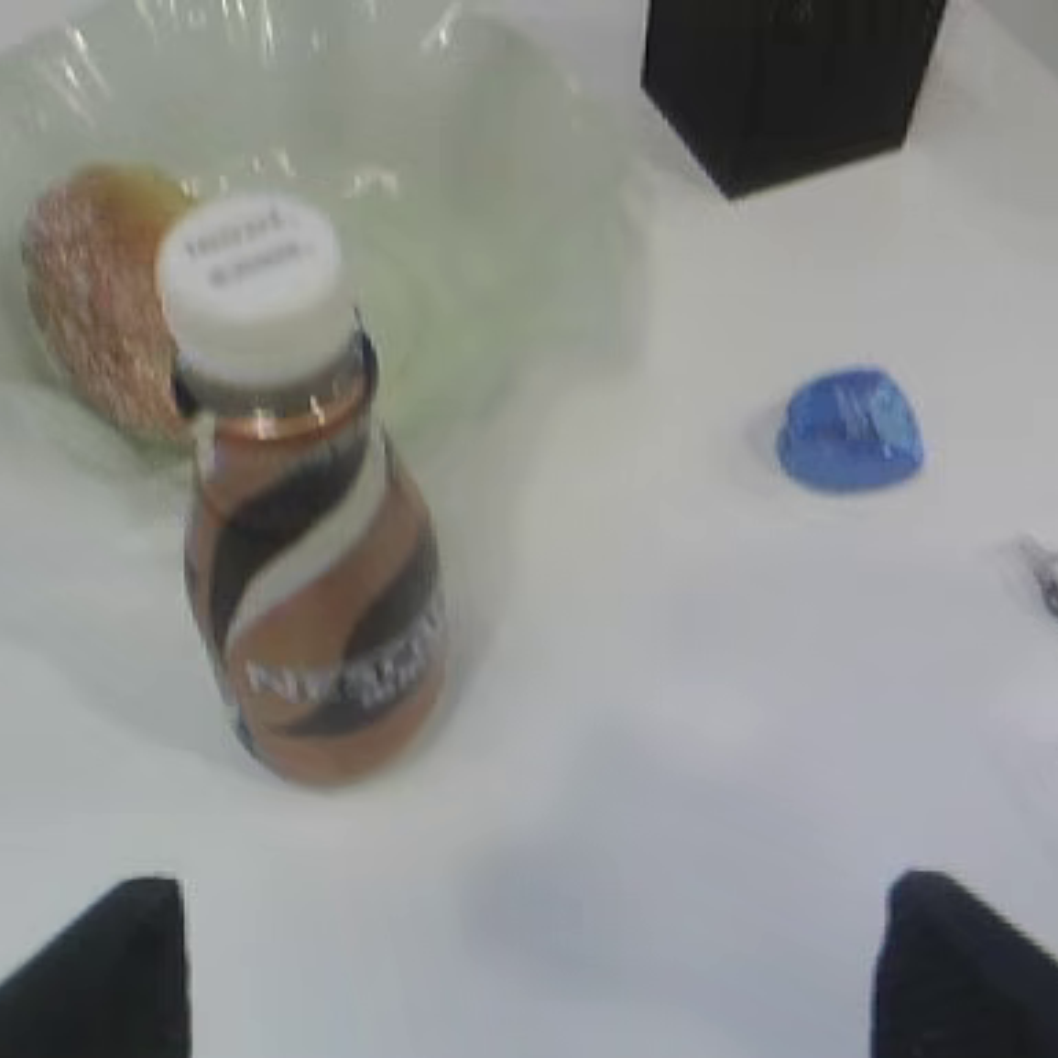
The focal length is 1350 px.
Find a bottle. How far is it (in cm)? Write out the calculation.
Pixel: (314, 550)
Edges: (197, 500), (408, 477)
Span in pixels = √((408 - 197)² + (500 - 477)²) = 212 px
Actual span ≈ 4.3 cm
Depth = focal length · actual span / span in pixels = 1350 · 4.3 / 212 = 27.4 cm
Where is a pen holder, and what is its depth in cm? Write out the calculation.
Pixel: (776, 89)
Edges: (652, 98), (913, 98)
Span in pixels = 913 - 652 = 261 px
Actual span ≈ 9.1 cm
Depth = focal length · actual span / span in pixels = 1350 · 9.1 / 261 = 47.1 cm
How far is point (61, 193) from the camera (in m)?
0.38
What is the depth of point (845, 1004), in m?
0.32
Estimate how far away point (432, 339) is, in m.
0.44
